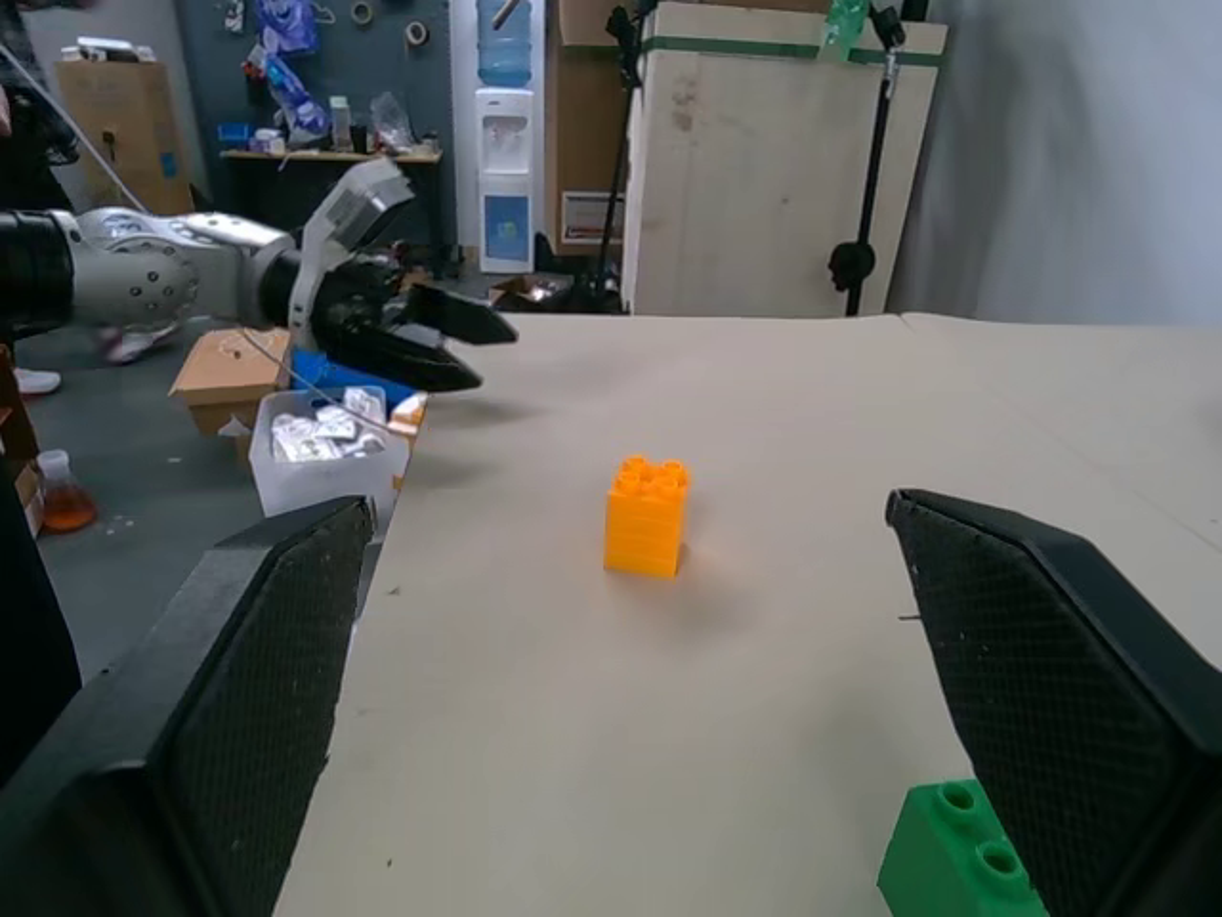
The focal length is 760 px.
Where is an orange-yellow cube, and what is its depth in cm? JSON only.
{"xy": [646, 497], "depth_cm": 30.8}
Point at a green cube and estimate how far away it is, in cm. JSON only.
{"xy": [951, 864], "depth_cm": 16.7}
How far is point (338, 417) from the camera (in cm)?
147.1
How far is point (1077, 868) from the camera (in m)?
0.066
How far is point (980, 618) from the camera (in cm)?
8.1
